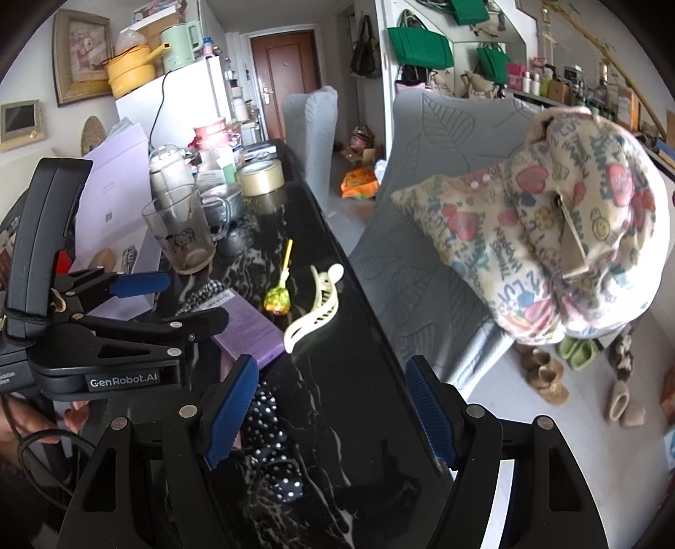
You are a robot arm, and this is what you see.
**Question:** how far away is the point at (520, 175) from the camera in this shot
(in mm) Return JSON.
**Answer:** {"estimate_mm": 183}

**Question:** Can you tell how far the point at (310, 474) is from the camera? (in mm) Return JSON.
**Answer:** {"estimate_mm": 152}

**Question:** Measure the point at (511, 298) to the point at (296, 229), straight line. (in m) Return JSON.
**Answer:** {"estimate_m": 0.304}

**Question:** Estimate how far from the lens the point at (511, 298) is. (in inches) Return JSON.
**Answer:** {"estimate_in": 7.9}

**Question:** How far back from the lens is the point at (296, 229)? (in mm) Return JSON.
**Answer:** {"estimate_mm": 383}

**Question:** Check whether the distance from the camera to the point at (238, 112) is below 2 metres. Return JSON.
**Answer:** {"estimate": true}

